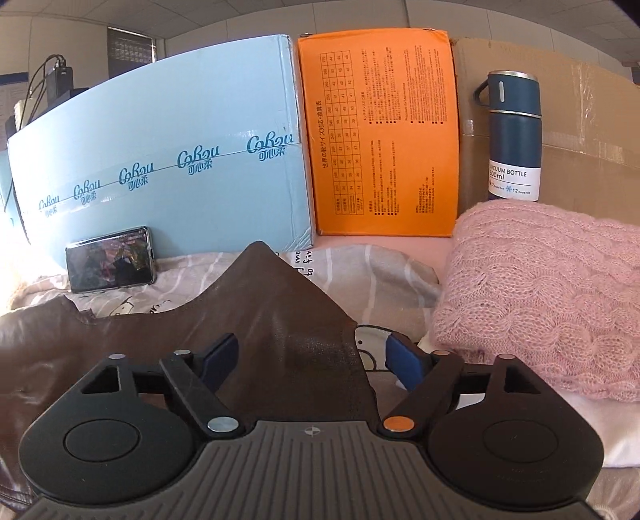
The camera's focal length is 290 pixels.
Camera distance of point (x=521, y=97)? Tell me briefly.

Along the camera's viewing axis, point (x=521, y=97) is 0.209 m out.

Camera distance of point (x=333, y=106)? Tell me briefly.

Along the camera's viewing axis, point (x=333, y=106) is 0.338 m out.

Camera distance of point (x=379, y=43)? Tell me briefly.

Along the camera's viewing axis, point (x=379, y=43) is 0.282 m out.

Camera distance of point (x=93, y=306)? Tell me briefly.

Along the camera's viewing axis, point (x=93, y=306) is 0.265 m out.

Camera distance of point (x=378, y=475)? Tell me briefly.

Along the camera's viewing axis, point (x=378, y=475) is 0.043 m out.

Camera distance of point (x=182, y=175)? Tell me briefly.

Along the camera's viewing axis, point (x=182, y=175) is 0.320 m out.

